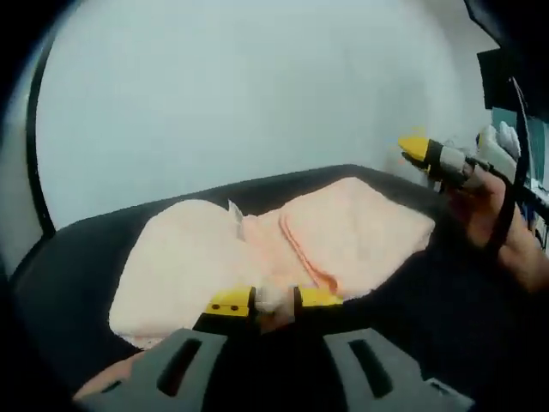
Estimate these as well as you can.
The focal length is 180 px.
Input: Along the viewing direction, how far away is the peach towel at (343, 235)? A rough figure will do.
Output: 8 in
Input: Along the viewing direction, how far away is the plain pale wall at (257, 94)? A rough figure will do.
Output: 17 in
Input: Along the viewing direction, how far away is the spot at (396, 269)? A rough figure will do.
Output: 6 in
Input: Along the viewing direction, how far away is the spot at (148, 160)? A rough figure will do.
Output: 16 in
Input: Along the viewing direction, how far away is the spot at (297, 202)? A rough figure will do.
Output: 10 in
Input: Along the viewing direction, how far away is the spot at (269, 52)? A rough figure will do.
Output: 15 in
